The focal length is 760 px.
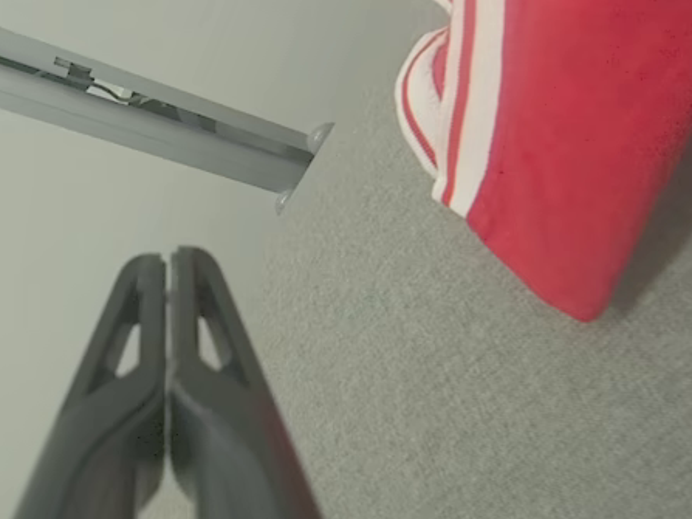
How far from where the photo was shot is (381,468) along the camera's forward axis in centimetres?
27.5

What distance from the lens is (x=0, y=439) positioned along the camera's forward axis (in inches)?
35.24

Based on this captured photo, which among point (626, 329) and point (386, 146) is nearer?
point (626, 329)

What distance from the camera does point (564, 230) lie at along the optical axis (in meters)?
0.196

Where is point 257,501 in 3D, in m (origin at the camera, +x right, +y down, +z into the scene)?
(-0.008, 0.021, 0.070)

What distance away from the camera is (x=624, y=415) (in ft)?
0.649

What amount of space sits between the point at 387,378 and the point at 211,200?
1.612ft

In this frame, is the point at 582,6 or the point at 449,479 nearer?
the point at 582,6

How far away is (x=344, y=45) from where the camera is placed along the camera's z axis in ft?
2.207

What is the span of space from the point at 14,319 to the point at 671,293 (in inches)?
28.41

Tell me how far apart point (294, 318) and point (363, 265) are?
0.062m

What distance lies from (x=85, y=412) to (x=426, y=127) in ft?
0.547

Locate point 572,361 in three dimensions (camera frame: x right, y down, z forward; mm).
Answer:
(54, 24, 214)

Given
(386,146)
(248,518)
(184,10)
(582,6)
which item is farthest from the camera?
(184,10)

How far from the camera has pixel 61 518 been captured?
0.065 metres

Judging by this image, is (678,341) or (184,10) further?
(184,10)

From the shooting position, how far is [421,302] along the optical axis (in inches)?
10.91

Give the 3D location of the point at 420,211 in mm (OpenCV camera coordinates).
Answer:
(26, -18, 294)

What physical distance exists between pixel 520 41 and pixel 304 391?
0.194 m

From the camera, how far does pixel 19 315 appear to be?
0.775m

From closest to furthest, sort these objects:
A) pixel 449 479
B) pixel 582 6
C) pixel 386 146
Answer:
pixel 582 6, pixel 449 479, pixel 386 146

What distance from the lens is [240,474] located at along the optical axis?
0.236 feet

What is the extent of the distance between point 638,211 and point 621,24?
41 millimetres
